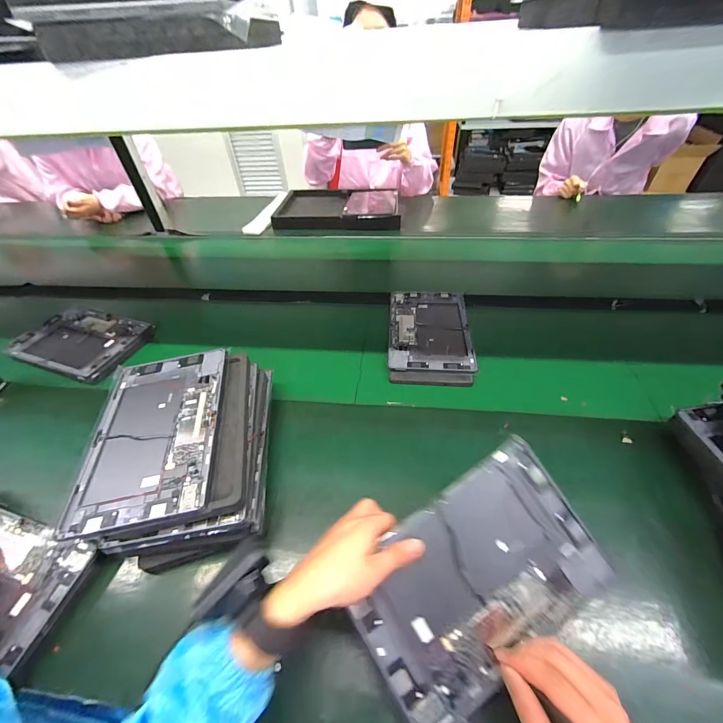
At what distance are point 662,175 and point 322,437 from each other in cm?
214.8

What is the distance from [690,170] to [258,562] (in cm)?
225.9

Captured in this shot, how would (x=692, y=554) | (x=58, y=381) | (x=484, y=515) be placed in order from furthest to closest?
(x=58, y=381) → (x=692, y=554) → (x=484, y=515)

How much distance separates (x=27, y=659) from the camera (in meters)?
0.350

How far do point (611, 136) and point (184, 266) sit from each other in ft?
4.783

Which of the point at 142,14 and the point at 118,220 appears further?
the point at 118,220

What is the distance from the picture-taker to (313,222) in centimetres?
105.5

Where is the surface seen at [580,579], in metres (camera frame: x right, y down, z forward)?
(0.228, 0.227, 0.340)

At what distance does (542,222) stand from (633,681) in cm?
123.4

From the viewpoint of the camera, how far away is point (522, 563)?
0.344m

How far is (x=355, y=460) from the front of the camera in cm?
52.8

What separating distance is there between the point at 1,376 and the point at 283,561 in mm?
725

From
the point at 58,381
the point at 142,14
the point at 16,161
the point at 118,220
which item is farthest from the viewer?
the point at 16,161

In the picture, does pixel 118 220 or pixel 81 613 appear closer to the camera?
pixel 81 613

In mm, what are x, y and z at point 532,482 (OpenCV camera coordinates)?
(193, 137, 370)

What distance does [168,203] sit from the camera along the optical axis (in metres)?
1.317

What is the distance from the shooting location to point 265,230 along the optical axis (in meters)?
1.067

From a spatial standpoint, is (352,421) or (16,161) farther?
(16,161)

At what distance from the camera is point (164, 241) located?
1.101m

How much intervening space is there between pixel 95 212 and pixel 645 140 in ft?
5.854

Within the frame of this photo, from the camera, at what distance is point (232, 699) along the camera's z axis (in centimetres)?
25.5

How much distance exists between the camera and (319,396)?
0.575 metres

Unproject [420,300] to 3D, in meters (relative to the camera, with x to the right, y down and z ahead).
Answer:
(0.134, -0.139, 0.746)
